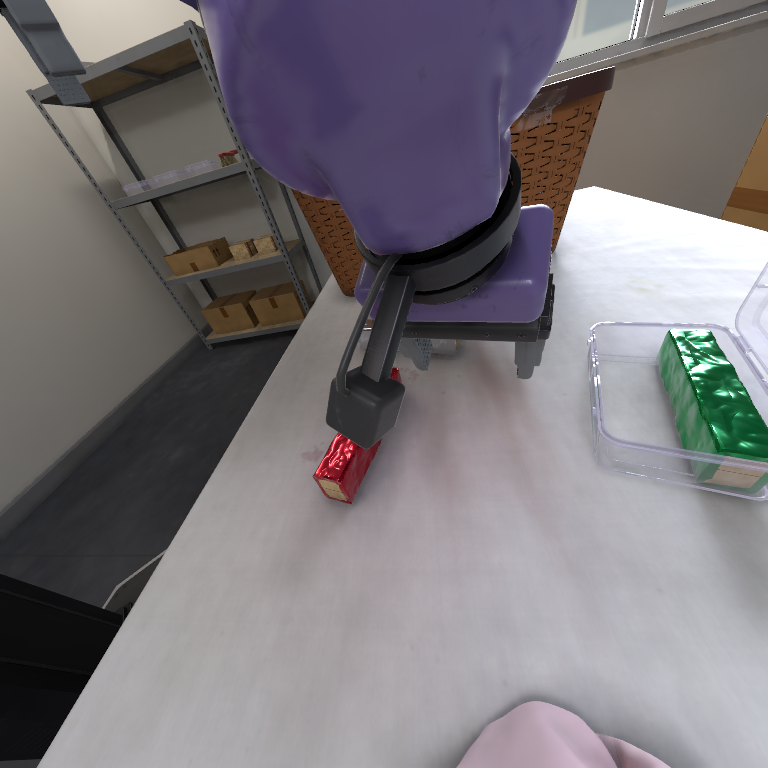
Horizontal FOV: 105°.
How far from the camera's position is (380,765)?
14.8 centimetres

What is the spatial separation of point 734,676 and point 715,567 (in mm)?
54

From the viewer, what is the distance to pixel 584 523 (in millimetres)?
210

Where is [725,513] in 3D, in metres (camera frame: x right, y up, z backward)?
(0.231, -0.088, -0.197)

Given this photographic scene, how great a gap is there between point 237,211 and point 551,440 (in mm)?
2590

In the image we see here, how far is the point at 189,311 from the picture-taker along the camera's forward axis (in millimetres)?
2520

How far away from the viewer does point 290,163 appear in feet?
0.265

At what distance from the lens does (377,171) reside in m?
0.081

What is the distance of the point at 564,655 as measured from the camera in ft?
0.535

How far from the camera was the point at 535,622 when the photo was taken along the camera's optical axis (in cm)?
17.6

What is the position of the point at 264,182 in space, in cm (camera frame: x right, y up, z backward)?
(-82.3, 138.8, -200.0)

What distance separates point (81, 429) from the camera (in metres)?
1.679

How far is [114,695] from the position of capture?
0.635 ft

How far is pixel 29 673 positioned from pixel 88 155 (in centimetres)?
276.5

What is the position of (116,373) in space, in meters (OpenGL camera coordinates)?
(-1.747, 0.069, -1.895)

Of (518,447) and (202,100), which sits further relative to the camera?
(202,100)

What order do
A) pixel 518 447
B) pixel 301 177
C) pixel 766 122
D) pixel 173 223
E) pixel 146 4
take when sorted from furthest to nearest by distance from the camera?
pixel 173 223
pixel 146 4
pixel 766 122
pixel 518 447
pixel 301 177

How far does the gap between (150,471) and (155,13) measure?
241.7 centimetres

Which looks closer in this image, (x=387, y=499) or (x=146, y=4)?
(x=387, y=499)

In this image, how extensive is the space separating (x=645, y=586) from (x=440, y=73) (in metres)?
0.267

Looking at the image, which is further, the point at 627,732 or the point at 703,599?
the point at 703,599

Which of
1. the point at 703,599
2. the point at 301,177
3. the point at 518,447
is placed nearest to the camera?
the point at 301,177

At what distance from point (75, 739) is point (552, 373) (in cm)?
47.6
